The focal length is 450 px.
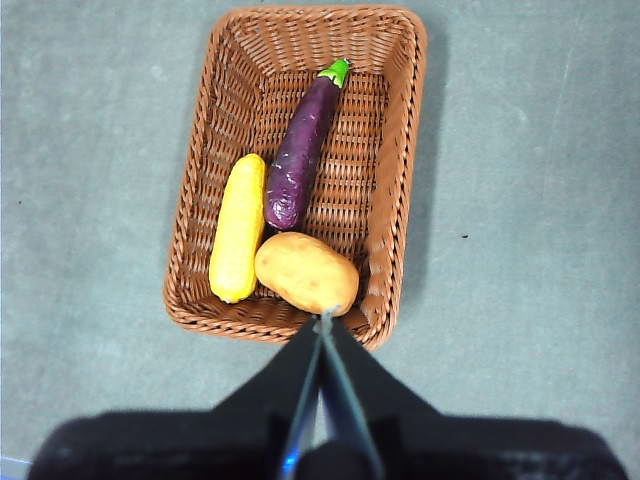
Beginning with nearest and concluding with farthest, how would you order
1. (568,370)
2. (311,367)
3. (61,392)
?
(311,367) → (568,370) → (61,392)

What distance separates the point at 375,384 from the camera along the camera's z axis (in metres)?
0.090

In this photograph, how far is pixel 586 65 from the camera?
41.1 cm

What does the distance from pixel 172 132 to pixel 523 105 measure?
0.341 meters

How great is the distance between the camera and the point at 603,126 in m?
0.399

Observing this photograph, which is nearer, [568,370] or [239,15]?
[568,370]

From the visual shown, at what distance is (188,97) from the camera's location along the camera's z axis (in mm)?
467

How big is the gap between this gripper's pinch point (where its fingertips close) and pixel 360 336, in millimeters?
210

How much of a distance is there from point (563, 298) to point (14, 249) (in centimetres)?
52.9

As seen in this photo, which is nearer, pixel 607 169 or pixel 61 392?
pixel 607 169

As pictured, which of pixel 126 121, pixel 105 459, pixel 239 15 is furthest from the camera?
pixel 126 121

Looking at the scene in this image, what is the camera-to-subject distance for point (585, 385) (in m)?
0.367

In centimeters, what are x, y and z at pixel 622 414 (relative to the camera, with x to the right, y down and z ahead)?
(23.5, 14.1, 36.0)

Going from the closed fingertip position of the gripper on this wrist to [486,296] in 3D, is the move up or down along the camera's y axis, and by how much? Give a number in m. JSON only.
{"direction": "down", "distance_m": 0.024}

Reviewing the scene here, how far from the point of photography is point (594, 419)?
1.188 ft

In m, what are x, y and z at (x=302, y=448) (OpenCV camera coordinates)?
(-0.005, 0.043, 0.092)

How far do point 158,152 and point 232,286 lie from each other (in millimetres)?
180

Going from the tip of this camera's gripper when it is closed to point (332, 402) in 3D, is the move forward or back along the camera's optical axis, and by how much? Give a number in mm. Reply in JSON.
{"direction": "back", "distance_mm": 24}

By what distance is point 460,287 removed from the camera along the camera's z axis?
39.5cm

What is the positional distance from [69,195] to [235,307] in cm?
22.9

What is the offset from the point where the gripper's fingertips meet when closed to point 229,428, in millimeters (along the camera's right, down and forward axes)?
(-12, -3, -78)

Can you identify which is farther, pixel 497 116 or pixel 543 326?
pixel 497 116

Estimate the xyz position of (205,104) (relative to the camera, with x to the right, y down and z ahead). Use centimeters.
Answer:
(-10.6, -11.7, 39.3)

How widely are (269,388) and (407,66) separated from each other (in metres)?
0.350

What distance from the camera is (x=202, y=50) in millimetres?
475

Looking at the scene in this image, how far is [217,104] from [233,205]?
0.313ft

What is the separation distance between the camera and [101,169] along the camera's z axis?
466 millimetres
